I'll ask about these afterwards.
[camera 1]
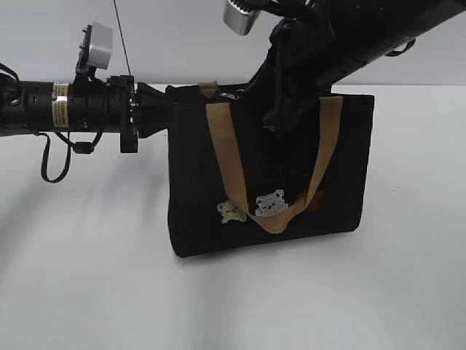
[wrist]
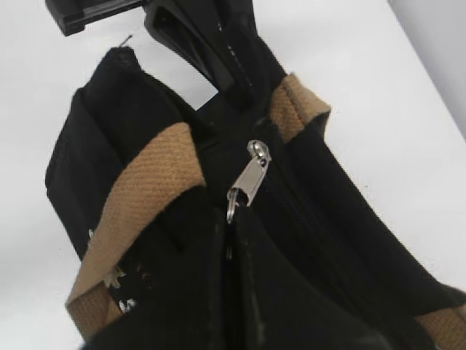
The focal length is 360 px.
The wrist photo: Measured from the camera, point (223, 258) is 9cm away.
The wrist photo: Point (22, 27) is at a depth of 34cm.
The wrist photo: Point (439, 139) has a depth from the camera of 39cm.
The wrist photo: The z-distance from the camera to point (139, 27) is 36cm.
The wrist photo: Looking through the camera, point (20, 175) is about 31cm away.
